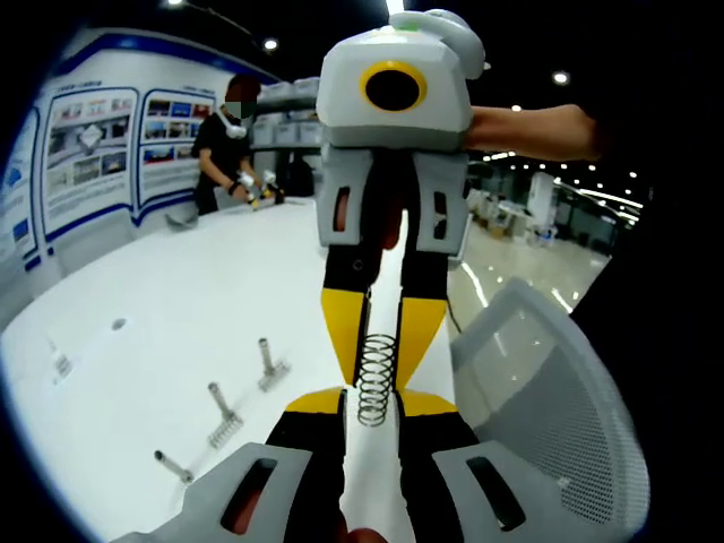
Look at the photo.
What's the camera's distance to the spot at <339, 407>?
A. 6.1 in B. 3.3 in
B
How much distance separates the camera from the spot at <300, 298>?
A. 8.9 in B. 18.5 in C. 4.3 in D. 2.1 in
B
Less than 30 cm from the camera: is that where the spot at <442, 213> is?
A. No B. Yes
B
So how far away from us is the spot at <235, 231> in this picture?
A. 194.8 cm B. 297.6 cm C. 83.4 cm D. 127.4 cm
C
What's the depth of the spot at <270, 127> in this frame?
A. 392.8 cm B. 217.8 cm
B
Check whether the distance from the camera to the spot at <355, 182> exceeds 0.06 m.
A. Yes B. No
A
